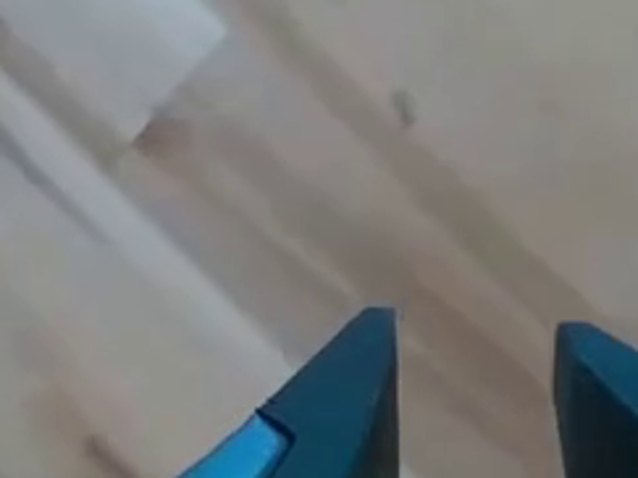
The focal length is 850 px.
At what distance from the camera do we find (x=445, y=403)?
0.602 ft

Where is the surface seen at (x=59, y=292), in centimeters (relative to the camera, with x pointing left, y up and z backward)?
(5.8, -1.2, -20.2)

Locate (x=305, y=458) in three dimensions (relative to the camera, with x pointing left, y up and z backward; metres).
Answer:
(0.001, -0.018, -0.069)

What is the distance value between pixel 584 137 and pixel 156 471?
12.0 cm

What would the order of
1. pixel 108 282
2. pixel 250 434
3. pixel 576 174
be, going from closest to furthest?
1. pixel 250 434
2. pixel 576 174
3. pixel 108 282

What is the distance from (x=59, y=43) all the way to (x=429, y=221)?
0.09 metres

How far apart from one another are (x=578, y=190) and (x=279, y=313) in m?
0.07

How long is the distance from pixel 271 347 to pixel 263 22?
0.236 feet

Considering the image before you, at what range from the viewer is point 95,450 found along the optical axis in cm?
20.2

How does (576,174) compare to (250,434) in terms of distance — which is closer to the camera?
(250,434)

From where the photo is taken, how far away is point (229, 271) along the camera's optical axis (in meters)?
0.19

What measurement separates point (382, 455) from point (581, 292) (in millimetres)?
107

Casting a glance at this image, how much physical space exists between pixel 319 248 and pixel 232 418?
43 millimetres

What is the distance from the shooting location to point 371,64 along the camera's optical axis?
0.18 m

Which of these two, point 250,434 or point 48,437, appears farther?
point 48,437

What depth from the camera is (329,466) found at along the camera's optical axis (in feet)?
0.22

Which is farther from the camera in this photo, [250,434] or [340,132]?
[340,132]

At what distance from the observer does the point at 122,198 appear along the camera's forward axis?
19.8cm

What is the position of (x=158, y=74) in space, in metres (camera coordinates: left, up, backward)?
(0.035, 0.037, -0.195)

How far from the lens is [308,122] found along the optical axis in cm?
18.8

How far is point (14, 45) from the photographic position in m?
0.20

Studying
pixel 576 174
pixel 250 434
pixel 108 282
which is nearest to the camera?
pixel 250 434

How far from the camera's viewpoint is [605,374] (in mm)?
85
